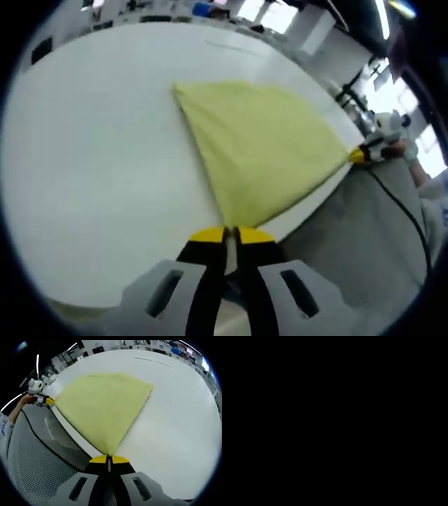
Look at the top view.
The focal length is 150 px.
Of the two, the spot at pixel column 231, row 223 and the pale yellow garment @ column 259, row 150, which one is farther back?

the pale yellow garment @ column 259, row 150

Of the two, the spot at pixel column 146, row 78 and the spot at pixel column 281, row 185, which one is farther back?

the spot at pixel column 146, row 78

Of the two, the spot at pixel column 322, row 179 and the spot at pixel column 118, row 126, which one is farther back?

the spot at pixel column 322, row 179

